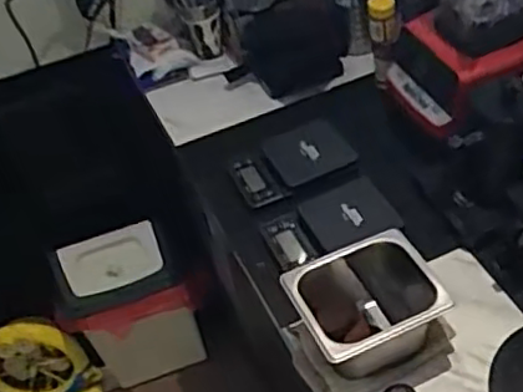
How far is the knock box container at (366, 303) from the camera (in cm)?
96.2
